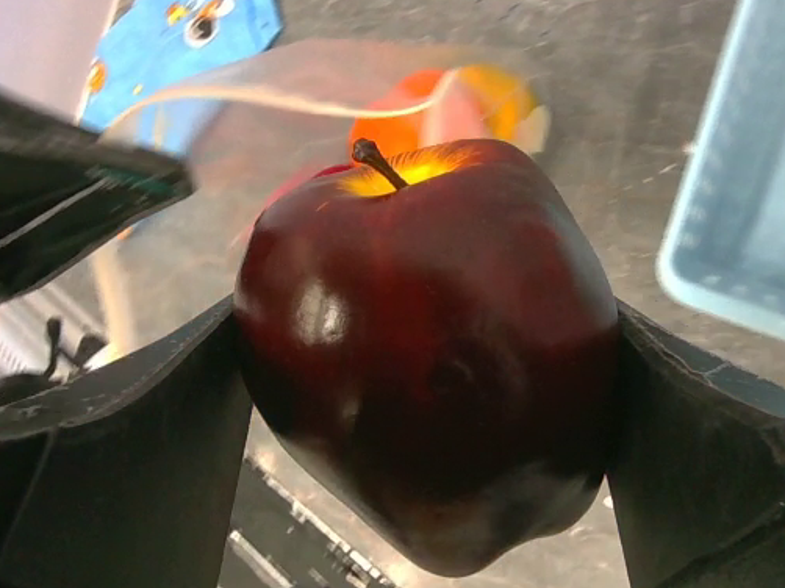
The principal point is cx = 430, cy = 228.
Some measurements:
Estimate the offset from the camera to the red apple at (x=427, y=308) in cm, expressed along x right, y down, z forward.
[0.0, 1.3, 9.8]
